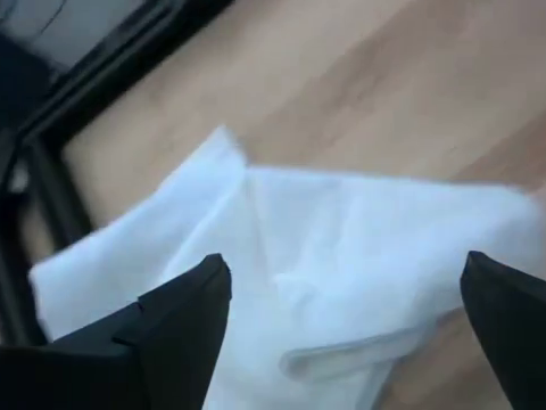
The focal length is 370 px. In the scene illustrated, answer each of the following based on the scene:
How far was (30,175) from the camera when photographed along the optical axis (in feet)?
1.10

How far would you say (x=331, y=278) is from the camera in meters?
0.20

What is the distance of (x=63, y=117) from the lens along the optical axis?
34.4 centimetres

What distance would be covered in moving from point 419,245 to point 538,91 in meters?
0.11

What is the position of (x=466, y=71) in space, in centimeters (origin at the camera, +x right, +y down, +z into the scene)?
(11.7, -8.1, 21.1)

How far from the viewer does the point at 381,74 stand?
23.2 centimetres

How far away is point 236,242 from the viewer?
0.763 feet

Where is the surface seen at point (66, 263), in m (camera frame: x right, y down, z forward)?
(-0.142, 0.041, 0.270)

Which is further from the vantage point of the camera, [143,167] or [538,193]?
[143,167]

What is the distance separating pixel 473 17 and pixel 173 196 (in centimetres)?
22.9

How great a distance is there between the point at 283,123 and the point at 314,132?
0.02 m

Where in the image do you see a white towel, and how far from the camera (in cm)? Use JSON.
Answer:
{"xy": [320, 238], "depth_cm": 21.4}

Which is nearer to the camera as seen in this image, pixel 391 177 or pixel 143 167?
pixel 391 177

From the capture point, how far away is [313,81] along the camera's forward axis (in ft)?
0.83

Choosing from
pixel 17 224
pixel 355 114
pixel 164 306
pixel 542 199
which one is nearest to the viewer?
pixel 164 306

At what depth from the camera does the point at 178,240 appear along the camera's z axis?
0.847ft

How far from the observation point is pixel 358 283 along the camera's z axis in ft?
0.63

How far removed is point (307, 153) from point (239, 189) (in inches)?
1.98
